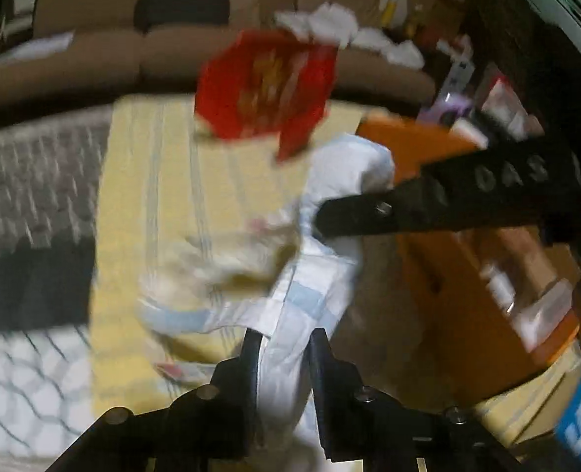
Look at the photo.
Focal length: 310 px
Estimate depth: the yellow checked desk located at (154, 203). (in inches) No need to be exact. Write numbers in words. eleven inches
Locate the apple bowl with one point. not found
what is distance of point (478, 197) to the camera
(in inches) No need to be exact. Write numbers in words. two inches
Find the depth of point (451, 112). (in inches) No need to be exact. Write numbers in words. twenty inches
